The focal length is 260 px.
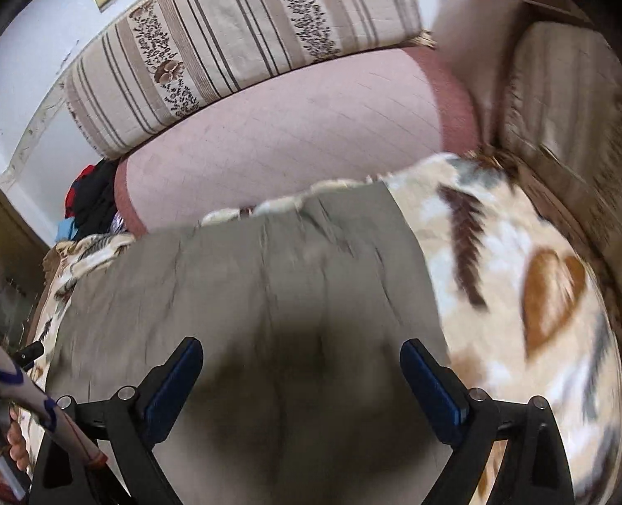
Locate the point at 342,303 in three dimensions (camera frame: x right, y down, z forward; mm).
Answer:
(21, 34, 167)

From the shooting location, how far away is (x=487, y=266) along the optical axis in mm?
241

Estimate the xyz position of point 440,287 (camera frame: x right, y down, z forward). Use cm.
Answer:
(14.0, 3.6, 24.8)

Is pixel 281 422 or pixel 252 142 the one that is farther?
pixel 252 142

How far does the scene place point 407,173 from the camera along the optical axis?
39.2 centimetres

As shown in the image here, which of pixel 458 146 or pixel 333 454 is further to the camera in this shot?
pixel 458 146

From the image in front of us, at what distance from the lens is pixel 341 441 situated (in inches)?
4.45

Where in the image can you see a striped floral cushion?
(232,53)

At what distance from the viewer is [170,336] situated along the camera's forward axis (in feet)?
0.52

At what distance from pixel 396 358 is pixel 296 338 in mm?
66

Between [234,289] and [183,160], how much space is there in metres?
0.35

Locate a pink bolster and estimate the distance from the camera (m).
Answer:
[290, 136], 0.383 m

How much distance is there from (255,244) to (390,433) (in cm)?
17.8

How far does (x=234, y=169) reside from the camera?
41.3 cm

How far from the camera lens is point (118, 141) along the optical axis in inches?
15.39

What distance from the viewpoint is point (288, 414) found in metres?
0.13

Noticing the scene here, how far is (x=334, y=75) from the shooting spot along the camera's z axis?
0.36 metres

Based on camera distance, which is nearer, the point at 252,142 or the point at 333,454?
the point at 333,454

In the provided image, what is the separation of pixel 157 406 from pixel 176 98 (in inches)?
19.81
